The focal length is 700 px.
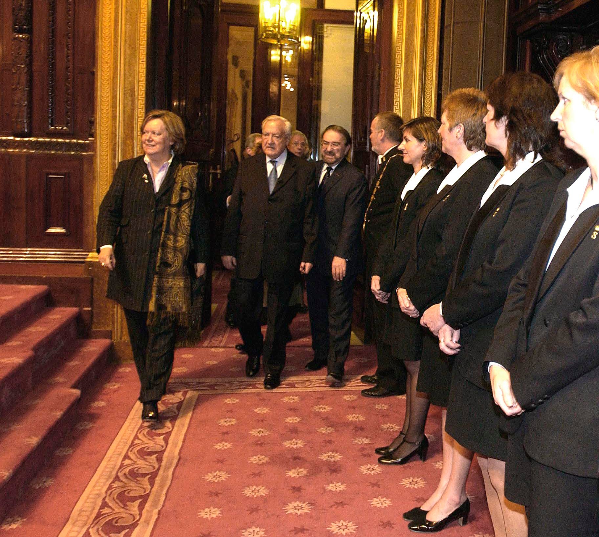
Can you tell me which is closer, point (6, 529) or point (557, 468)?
point (557, 468)

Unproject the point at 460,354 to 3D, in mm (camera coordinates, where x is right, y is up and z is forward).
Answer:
(530, -285, 2320)

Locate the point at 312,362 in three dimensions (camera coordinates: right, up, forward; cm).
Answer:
(9, -68, 507)

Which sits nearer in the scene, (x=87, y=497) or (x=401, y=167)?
(x=87, y=497)

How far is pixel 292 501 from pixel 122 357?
2515mm

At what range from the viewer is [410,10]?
220 inches

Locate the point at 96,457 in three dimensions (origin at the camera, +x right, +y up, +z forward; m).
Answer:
(-0.99, -0.92, 3.42)

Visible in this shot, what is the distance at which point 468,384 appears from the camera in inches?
87.4

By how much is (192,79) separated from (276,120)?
5.57 ft

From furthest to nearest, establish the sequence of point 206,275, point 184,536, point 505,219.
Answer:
point 206,275 → point 184,536 → point 505,219

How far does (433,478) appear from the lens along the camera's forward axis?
3236 millimetres

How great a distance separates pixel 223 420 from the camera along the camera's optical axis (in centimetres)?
398

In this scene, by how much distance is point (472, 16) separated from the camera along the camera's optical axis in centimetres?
471

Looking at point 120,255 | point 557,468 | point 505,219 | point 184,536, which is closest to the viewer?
point 557,468

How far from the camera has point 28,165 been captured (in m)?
5.27

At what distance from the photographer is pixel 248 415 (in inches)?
161

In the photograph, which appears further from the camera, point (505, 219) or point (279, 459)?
point (279, 459)

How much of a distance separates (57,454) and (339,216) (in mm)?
2335

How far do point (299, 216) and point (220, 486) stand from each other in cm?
201

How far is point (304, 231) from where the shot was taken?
4.64m

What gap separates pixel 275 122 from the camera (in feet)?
14.9

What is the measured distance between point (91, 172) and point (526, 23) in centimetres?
319

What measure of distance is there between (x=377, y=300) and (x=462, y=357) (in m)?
1.95
